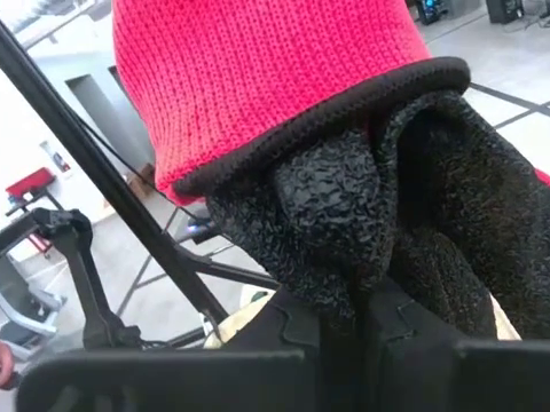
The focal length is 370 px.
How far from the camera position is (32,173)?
4937 millimetres

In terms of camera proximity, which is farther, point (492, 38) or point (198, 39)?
point (492, 38)

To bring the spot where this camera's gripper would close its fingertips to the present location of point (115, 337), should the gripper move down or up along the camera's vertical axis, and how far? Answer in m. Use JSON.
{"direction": "down", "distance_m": 0.252}

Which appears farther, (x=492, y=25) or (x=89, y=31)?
(x=89, y=31)

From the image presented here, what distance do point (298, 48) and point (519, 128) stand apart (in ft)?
9.747

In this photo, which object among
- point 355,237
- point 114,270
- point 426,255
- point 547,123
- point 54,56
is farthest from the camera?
point 54,56

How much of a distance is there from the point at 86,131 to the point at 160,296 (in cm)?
251.8

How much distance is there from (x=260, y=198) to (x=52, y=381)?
52 mm

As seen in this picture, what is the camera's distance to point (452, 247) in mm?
101

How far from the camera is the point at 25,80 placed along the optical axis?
0.551 metres

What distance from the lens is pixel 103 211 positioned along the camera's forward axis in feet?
17.768

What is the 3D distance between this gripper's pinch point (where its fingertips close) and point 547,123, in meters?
2.932

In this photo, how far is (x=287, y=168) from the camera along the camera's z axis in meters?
0.077

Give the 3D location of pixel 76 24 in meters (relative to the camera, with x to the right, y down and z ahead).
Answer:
(-2.614, -2.397, 4.987)

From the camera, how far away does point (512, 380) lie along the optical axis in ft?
0.113

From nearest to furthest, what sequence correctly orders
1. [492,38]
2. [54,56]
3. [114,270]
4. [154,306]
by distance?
[154,306] < [114,270] < [492,38] < [54,56]

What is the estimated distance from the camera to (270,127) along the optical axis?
0.079 metres

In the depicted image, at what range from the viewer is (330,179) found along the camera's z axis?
2.88 inches

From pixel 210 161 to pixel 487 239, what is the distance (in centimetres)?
7.0

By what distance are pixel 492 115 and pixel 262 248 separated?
3271mm

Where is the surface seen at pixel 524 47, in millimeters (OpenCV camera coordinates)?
(2462, -1567, 3530)

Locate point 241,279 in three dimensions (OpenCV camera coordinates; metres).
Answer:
(-0.063, 0.140, 0.707)

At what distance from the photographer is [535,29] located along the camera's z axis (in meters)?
3.766

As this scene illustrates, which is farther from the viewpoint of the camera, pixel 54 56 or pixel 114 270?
pixel 54 56

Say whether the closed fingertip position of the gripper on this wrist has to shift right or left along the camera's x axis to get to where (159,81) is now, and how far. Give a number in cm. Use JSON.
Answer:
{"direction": "left", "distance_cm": 4.2}

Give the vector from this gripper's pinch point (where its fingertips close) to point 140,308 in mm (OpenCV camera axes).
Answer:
(-1061, 781, 2821)
